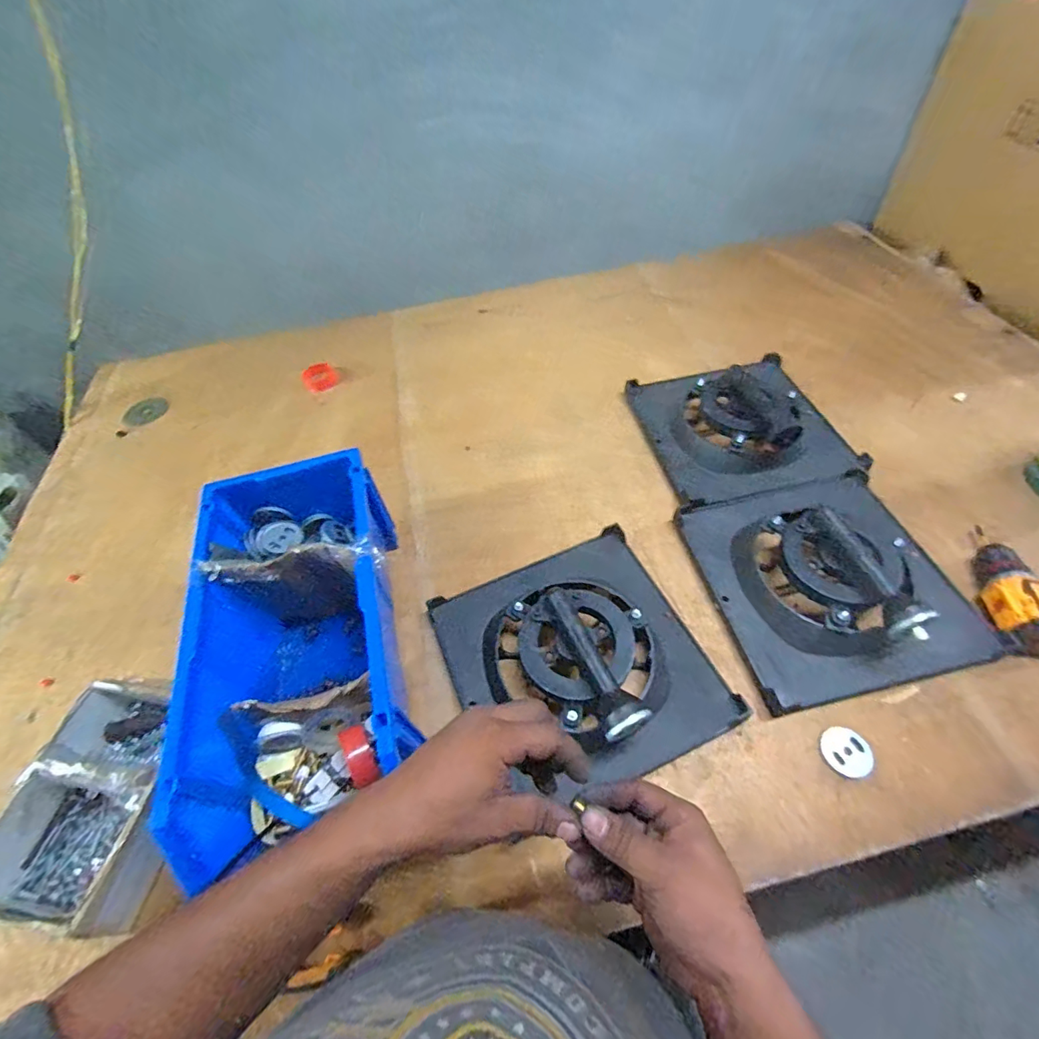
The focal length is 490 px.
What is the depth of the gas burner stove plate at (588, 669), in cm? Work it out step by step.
Edge pixels: (460, 706), (667, 603)
Actual size ~ 27.2 cm
Apparent size = sqrt((667 - 460)**2 + (706 - 603)**2) = 231 px
Distance = focal length * actual size / apparent size = 490 * 27.2 / 231 = 57.7 cm
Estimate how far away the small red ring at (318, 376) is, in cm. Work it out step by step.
Edge pixels: (301, 378), (340, 378)
Actual size ~ 7.8 cm
Apparent size = 340 - 301 = 39 px
Distance = focal length * actual size / apparent size = 490 * 7.8 / 39 = 98.0 cm
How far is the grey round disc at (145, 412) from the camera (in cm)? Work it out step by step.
Edge pixels: (121, 423), (169, 403)
Actual size ~ 10.0 cm
Apparent size = sqrt((169 - 121)**2 + (423 - 403)**2) = 52 px
Distance = focal length * actual size / apparent size = 490 * 10.0 / 52 = 94.2 cm
